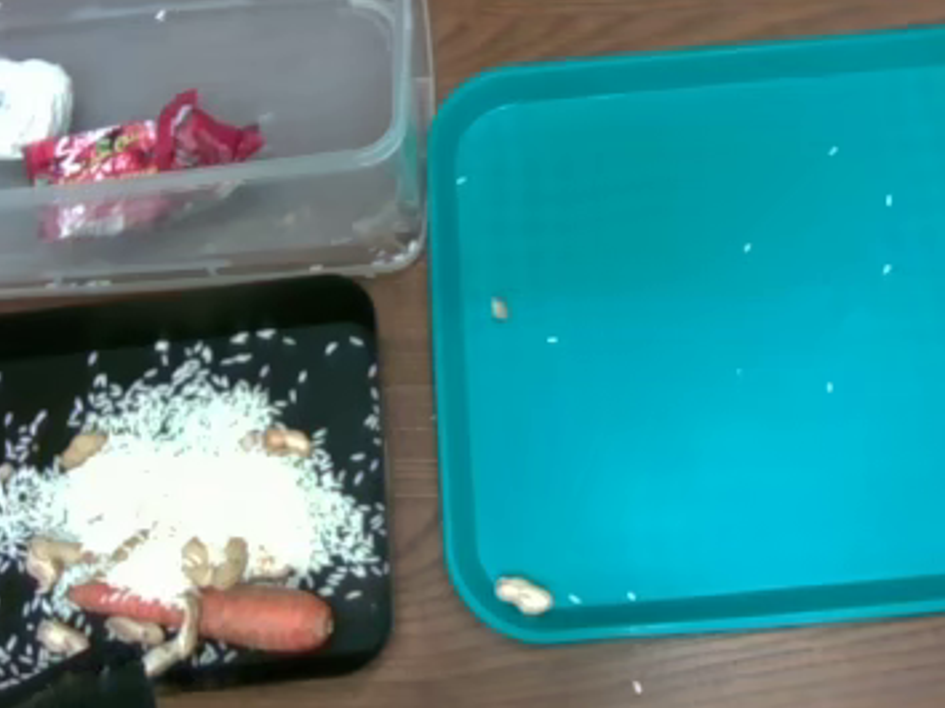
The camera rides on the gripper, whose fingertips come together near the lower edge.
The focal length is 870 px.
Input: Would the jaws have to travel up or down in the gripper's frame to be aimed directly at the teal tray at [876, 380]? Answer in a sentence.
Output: For pointing at the teal tray at [876, 380], the required vertical shift in gripper coordinates is down.
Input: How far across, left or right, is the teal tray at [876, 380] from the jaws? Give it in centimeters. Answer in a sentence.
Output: The side-to-side move that centers the gripper on the teal tray is 15 cm right.
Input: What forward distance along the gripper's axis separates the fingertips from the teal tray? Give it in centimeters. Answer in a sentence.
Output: Projected onto the approach axis, the distance from the fingertips to the teal tray comes to 32 cm.
